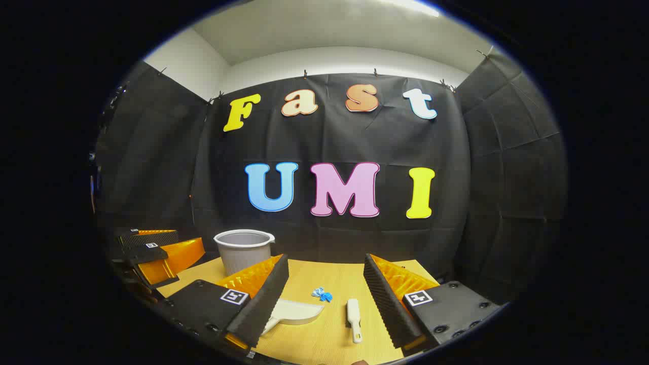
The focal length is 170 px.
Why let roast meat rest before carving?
Resting helps the meat keep its juices when it is cut.
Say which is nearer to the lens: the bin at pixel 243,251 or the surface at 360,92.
the bin at pixel 243,251
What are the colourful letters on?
The colourful letters are on a black cloth backdrop.
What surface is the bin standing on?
A light wooden tabletop
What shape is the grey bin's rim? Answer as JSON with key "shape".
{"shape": "round"}
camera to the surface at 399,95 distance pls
around 79.0 centimeters
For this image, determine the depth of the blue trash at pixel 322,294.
around 47.9 centimeters
